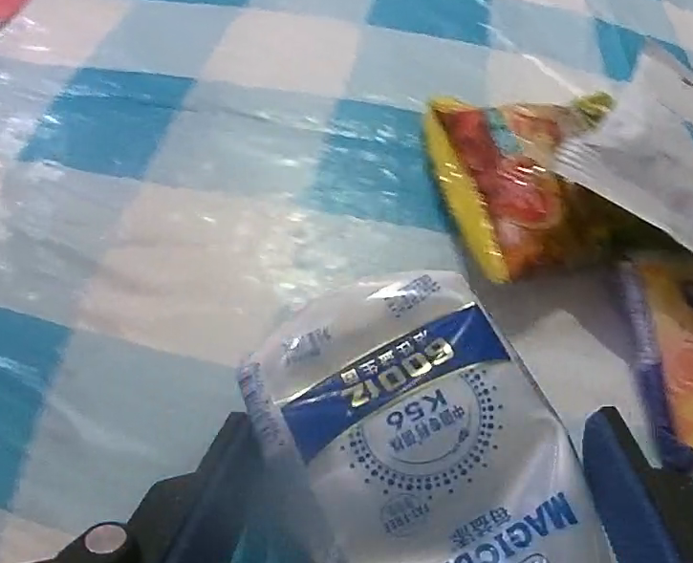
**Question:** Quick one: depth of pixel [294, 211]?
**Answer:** That's 18.6 centimetres.

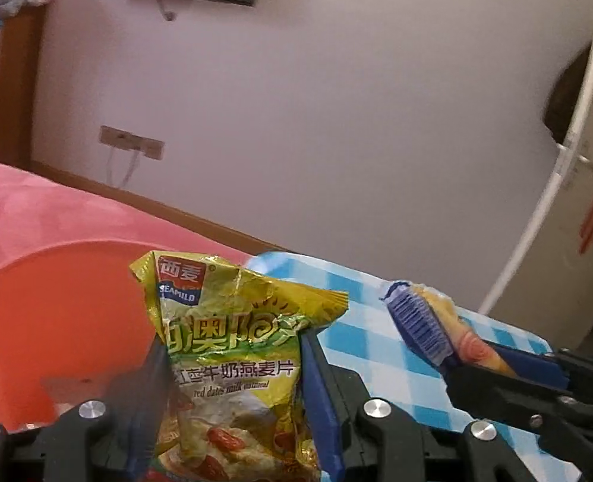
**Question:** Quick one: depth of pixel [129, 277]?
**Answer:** That's 25.7 centimetres.

